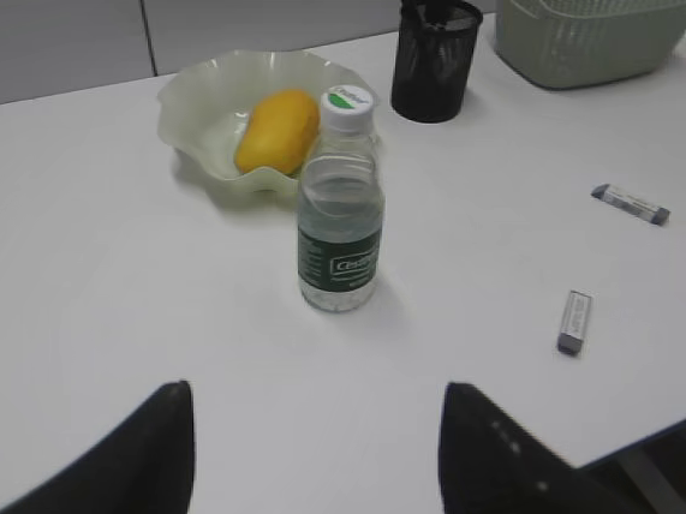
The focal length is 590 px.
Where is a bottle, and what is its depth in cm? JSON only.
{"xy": [339, 216], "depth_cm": 37.7}
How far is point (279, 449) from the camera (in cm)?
36.8
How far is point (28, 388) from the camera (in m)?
0.397
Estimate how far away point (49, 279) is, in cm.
46.6
